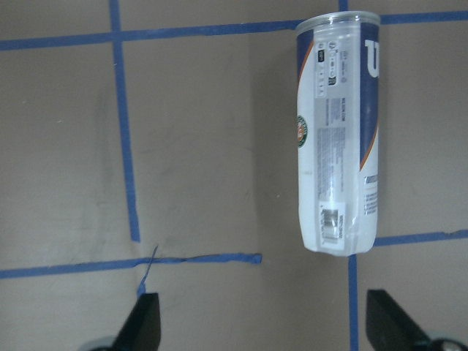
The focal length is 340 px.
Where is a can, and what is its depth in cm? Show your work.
Pixel: (338, 42)
Opposite edges: (297, 133), (377, 133)
Span in the image = 377 - 297 = 80 px
Physical span ≈ 7.0 cm
Distance = focal length × physical span / span in the image = 340 × 7.0 / 80 = 29.8 cm
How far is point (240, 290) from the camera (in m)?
0.379
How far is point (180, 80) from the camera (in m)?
0.351
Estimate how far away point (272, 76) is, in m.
0.354
